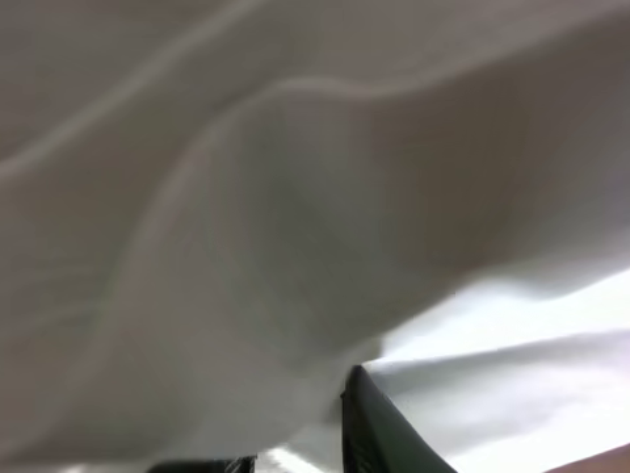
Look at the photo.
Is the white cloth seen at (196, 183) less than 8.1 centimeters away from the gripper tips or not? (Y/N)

Y

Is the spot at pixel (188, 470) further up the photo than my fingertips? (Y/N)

N

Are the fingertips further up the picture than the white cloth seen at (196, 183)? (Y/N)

N

